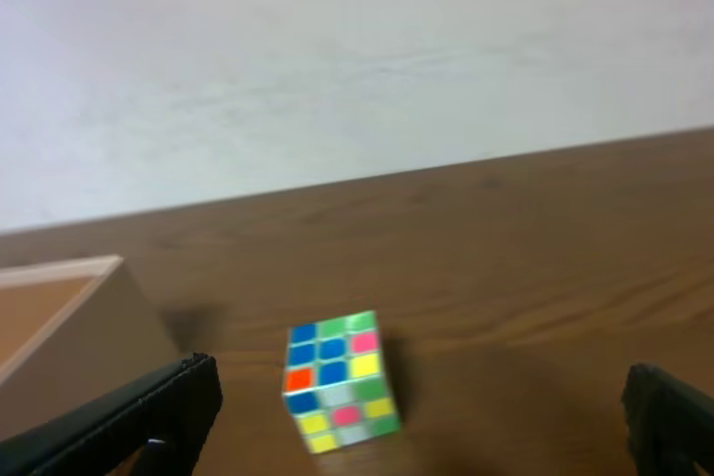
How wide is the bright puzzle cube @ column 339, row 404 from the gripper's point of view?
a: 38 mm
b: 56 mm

b

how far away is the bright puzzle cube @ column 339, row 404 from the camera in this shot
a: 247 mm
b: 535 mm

a

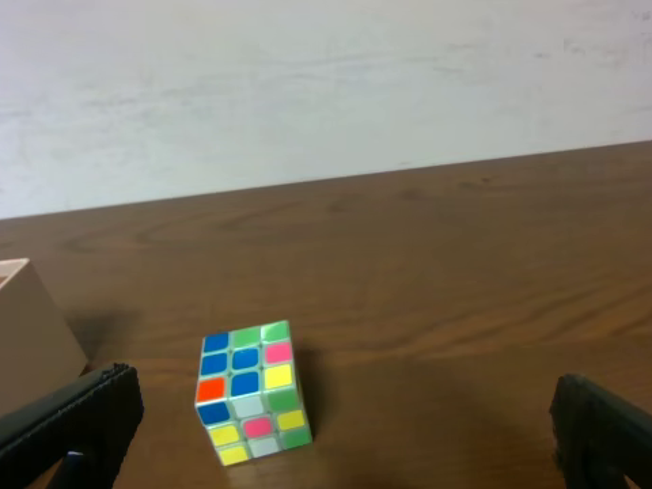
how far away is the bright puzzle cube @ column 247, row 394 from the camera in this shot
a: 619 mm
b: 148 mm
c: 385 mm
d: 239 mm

d

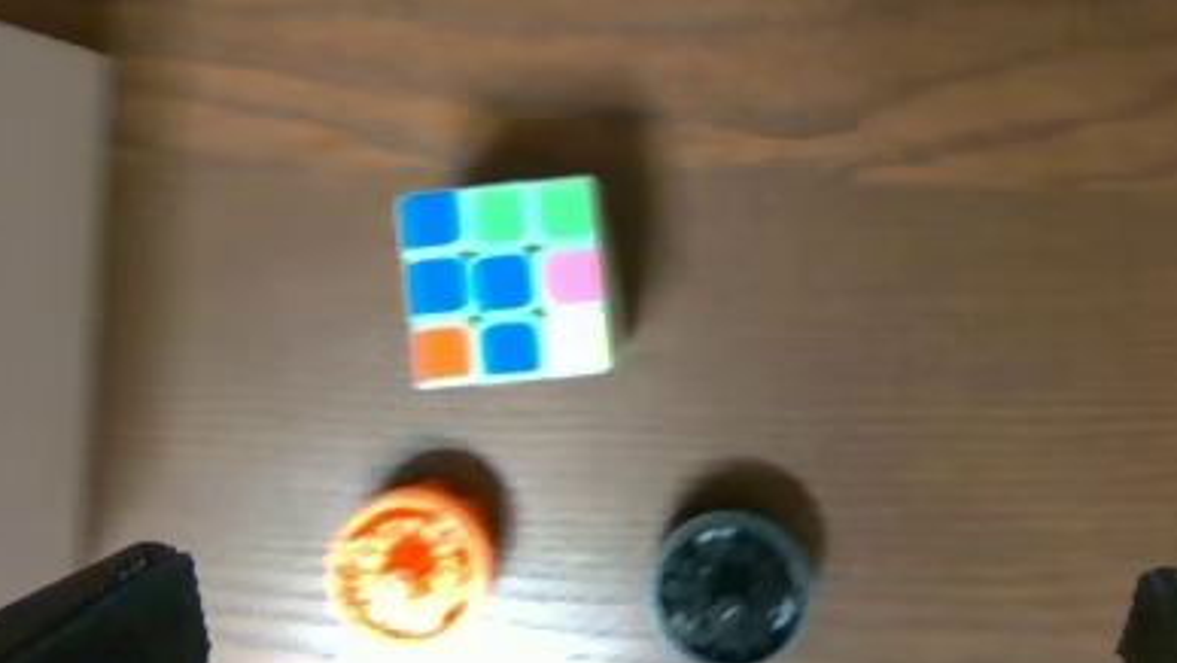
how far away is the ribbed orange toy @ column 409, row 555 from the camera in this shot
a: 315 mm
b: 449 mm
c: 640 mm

a

